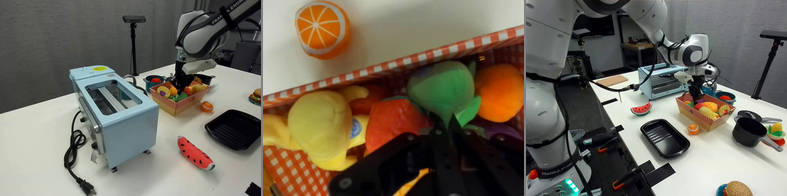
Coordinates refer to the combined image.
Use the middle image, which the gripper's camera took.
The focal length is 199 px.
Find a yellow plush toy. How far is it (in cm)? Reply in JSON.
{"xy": [320, 123], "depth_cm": 14.4}
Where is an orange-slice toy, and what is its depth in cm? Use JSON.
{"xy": [321, 27], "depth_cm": 18.4}
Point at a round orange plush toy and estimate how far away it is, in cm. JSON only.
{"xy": [502, 92], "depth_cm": 17.7}
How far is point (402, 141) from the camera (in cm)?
11.6
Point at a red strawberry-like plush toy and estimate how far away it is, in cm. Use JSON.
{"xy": [394, 120], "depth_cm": 15.6}
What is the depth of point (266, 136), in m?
0.169
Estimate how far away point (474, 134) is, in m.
0.125
